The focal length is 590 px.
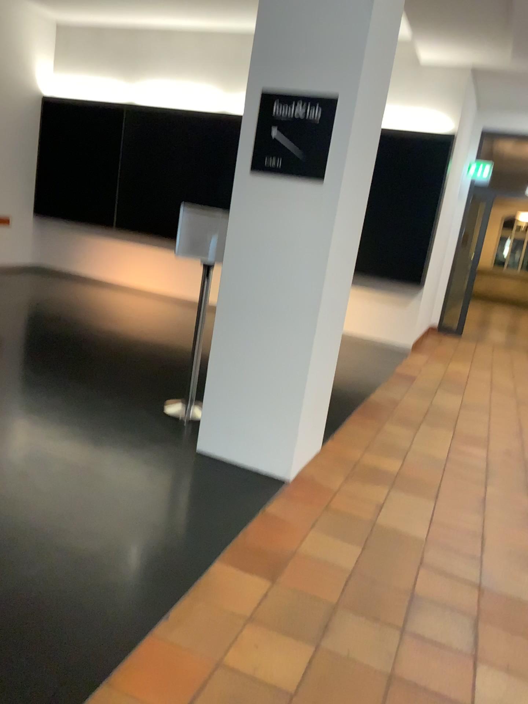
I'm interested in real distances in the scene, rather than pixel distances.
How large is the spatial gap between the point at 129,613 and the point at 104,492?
808 mm

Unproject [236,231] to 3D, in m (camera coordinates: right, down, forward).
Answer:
(-0.14, -0.60, 3.10)

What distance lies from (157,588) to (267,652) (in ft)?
1.49

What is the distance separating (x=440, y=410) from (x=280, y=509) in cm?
231

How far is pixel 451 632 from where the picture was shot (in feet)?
6.78

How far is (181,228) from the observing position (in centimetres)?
381

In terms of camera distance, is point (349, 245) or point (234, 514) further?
point (349, 245)

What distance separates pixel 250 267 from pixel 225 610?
1.72m

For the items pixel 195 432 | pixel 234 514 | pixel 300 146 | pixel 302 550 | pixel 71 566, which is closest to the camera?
pixel 71 566

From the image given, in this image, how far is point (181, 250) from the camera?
386 centimetres

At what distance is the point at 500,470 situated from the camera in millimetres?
3604

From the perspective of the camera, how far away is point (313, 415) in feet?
10.9

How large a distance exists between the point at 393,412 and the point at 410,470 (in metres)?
1.01

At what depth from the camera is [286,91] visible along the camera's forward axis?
2875 mm

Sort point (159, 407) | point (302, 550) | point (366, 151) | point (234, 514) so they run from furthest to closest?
1. point (159, 407)
2. point (366, 151)
3. point (234, 514)
4. point (302, 550)

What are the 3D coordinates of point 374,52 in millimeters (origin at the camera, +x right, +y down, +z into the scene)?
(530, -1395, 2799)

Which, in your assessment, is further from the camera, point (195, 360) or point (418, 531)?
point (195, 360)

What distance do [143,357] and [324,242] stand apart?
2.33 meters

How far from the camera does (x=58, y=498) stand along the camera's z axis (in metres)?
2.54

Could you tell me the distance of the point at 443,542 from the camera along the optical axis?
2666mm

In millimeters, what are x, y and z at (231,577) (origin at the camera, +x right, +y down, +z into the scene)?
(-120, 873, 2193)

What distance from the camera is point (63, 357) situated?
4.43 m
